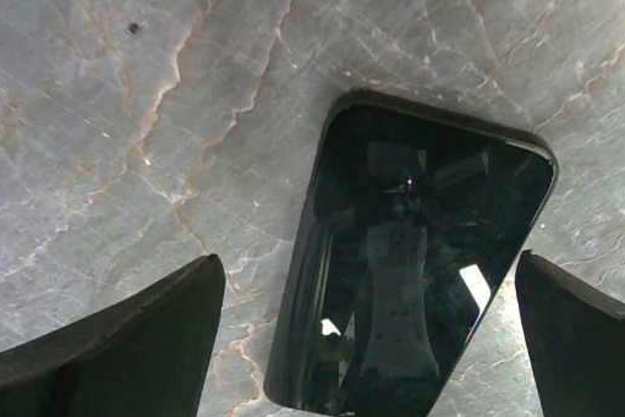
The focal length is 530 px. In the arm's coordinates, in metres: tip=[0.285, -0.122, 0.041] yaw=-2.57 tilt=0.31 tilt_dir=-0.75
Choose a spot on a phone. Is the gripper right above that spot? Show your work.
Phone: pixel (431, 180)
Where the gripper would land: (376, 218)
Gap right in the picture: about 0.016 m
Gap up in the picture: about 0.014 m
Picture right, in the arm's axes = (cos(yaw), sin(yaw)) = (cos(-2.57), sin(-2.57)) = (-0.841, -0.541)
Picture up, in the arm's axes = (-sin(yaw), cos(yaw)) = (0.541, -0.841)
Move = gap right * picture right + gap up * picture up = 0.016 * (-0.841, -0.541) + 0.014 * (0.541, -0.841) = (-0.006, -0.020) m
Goal = tip + move = (0.285, -0.122) + (-0.006, -0.020) = (0.279, -0.142) m
Length of the move = sqrt((-0.006)^2 + (-0.020)^2) = 0.021 m
Lined up (within 0.02 m)? 0.021 >= 0.02, so no
